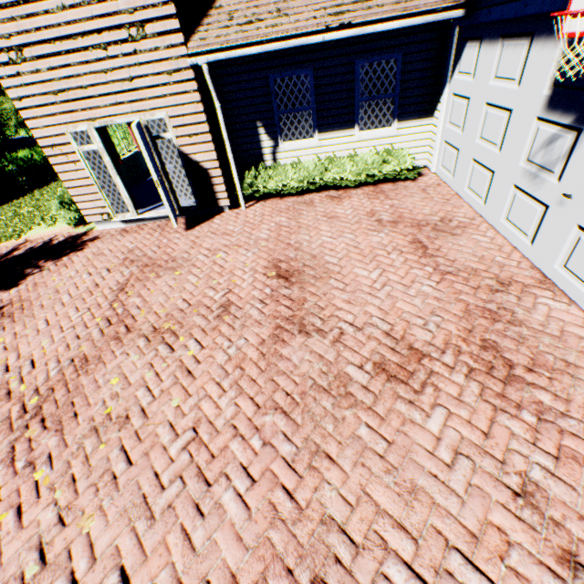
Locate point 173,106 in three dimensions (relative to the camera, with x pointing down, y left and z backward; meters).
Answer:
(-4.05, 2.58, -6.36)

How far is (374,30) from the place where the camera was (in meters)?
5.28

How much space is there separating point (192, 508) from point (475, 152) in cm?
706

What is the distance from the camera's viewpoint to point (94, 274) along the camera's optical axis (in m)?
6.43

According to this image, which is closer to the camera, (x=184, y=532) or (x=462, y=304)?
(x=184, y=532)

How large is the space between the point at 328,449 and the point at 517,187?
4.76 meters

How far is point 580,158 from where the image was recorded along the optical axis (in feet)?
11.2

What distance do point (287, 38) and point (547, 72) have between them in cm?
431

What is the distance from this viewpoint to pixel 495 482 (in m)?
2.45

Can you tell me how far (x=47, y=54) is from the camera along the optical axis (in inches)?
231

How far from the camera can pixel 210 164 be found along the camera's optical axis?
23.3ft

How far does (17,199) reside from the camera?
52.6 ft

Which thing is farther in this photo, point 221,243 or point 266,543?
point 221,243

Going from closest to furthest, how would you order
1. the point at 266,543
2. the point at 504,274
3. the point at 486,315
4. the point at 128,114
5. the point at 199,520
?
the point at 266,543, the point at 199,520, the point at 486,315, the point at 504,274, the point at 128,114

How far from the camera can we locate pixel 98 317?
5141 mm

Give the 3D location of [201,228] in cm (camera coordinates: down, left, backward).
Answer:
(-160, 229, -736)

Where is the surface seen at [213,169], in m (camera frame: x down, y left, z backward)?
(-3.02, 1.92, -7.18)

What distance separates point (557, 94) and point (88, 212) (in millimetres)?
9928

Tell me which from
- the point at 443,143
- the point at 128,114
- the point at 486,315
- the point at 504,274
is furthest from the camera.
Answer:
the point at 443,143

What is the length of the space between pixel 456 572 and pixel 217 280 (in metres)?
4.76

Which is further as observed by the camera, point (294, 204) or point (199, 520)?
point (294, 204)

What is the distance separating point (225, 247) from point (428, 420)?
16.4 feet

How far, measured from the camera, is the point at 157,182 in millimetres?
6414
